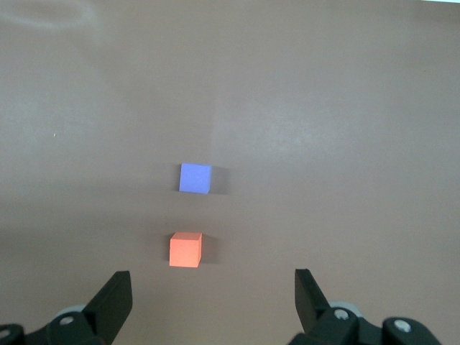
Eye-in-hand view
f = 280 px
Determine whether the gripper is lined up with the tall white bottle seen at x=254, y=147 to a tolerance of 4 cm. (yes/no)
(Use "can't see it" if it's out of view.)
can't see it
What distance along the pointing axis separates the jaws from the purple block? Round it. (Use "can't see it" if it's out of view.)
43 cm
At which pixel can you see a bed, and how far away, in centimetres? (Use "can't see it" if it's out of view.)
can't see it
